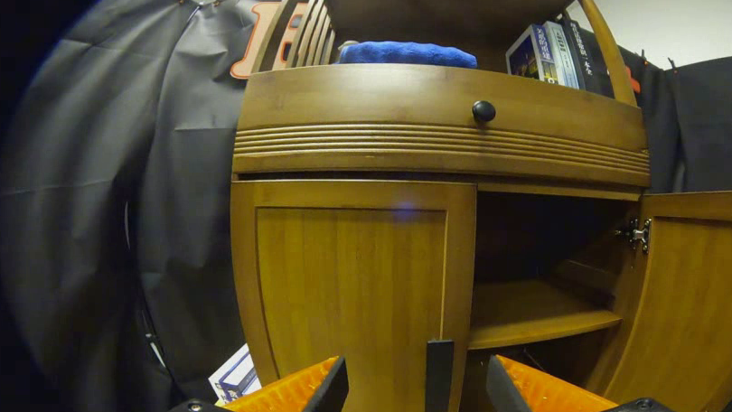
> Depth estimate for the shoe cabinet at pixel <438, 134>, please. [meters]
0.279 meters
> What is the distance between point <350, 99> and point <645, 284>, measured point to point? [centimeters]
46.1 centimeters
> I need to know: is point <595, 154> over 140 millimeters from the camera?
Yes
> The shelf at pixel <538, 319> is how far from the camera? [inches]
13.3 inches
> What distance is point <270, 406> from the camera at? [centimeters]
8.6 centimeters
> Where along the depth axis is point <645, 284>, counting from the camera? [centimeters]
23.7 centimeters
